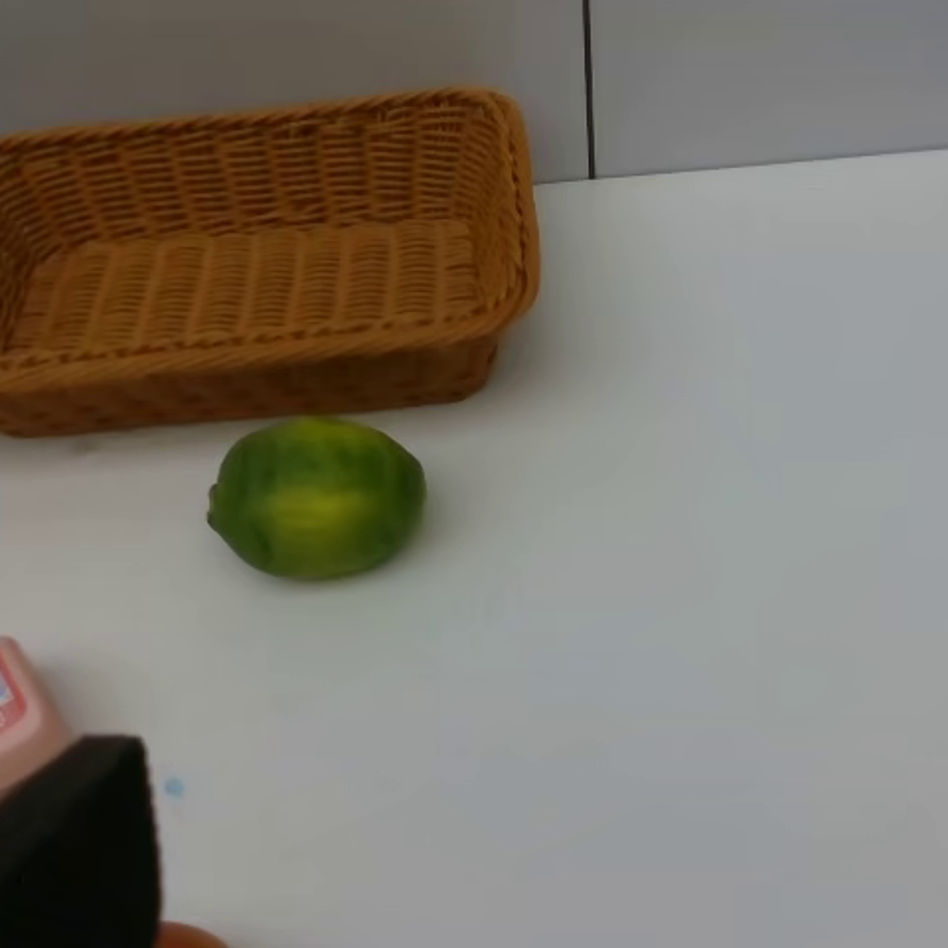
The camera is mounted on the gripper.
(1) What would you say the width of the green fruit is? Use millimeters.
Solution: ~84 millimetres
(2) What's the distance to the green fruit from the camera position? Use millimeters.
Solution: ~453 millimetres
